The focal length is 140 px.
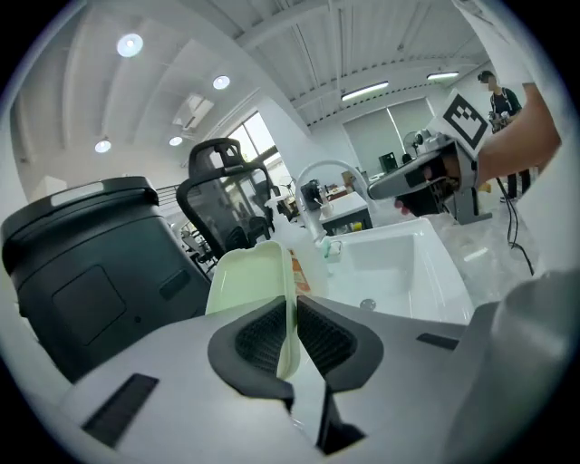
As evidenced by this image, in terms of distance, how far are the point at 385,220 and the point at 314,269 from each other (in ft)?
8.679

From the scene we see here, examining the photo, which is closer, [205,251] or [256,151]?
[205,251]

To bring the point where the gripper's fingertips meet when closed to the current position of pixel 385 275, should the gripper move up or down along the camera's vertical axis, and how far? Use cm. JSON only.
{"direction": "down", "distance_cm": 13.4}

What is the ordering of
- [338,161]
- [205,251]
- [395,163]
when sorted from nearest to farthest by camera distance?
[338,161] < [205,251] < [395,163]

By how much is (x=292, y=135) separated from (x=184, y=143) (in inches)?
201.03

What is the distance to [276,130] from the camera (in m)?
4.366

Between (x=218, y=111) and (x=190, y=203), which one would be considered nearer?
(x=190, y=203)

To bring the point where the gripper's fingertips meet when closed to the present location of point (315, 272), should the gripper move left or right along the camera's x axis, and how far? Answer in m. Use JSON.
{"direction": "right", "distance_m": 0.055}

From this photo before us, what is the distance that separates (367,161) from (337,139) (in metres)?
1.311

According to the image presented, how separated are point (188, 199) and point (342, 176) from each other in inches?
193.36

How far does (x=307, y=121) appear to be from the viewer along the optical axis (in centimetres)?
370.5

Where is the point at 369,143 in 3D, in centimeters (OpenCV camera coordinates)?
(272.5, -304.7, 392.8)

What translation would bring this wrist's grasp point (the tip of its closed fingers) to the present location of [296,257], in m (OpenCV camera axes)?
(0.005, 0.007, 0.192)

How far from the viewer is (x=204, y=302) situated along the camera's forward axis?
37.7 cm

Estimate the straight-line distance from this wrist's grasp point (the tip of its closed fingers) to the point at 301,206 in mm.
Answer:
340

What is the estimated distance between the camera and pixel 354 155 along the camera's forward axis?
4.104 m

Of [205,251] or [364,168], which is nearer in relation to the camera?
[205,251]

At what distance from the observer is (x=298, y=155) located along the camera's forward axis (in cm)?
456.0

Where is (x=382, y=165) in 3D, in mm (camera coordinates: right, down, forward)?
(2979, -2130, 3721)

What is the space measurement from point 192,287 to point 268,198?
0.628m

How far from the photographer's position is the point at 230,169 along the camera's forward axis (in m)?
0.553

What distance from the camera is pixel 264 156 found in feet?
16.768

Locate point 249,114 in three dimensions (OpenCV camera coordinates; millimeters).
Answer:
(-1704, -4803, 4530)

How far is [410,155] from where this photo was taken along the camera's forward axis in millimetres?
3552

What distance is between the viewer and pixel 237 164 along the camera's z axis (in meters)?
0.584

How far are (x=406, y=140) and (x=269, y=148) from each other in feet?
16.703

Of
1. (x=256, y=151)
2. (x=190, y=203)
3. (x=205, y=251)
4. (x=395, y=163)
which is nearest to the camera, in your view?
(x=190, y=203)
